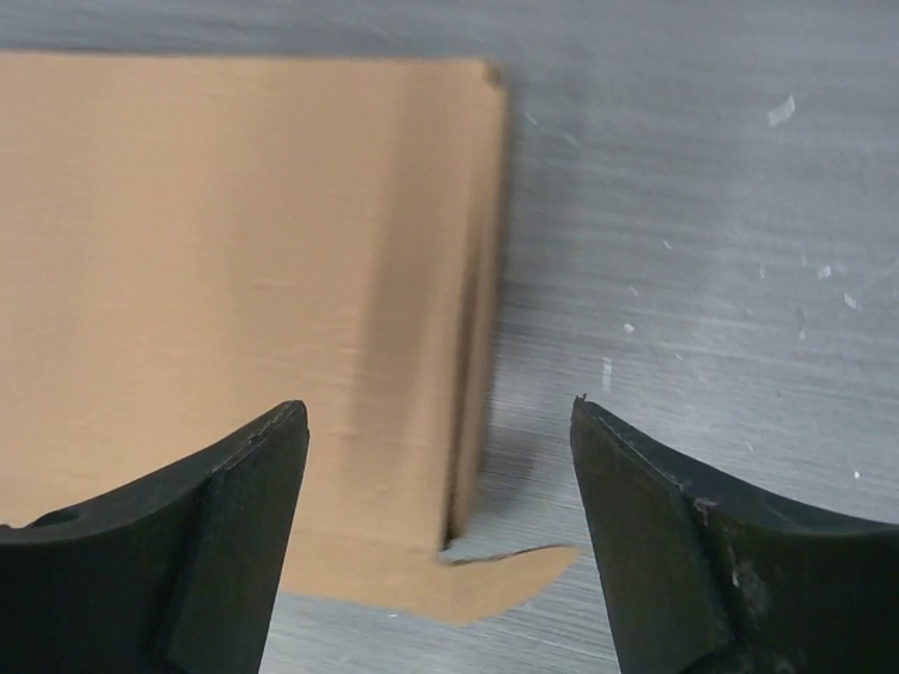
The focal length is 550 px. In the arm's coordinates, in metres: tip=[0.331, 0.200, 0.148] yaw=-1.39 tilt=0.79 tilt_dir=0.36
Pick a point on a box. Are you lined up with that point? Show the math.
Box: pixel (239, 238)
Spot straight below the gripper: (462, 377)
Error right in the image ≈ -0.088 m
Error up in the image ≈ 0.052 m
Image right, in the arm's axes = (cos(yaw), sin(yaw)) = (cos(-1.39), sin(-1.39)) = (0.180, -0.984)
Image up, in the arm's axes = (-sin(yaw), cos(yaw)) = (0.984, 0.180)
Move = error right * image right + error up * image up = -0.088 * (0.180, -0.984) + 0.052 * (0.984, 0.180) = (0.035, 0.096) m
Goal = tip + move = (0.331, 0.200) + (0.035, 0.096) = (0.366, 0.296) m
Distance to move = sqrt(0.035^2 + 0.096^2) = 0.102 m
Lined up (within 0.02 m)? 0.102 >= 0.02, so no
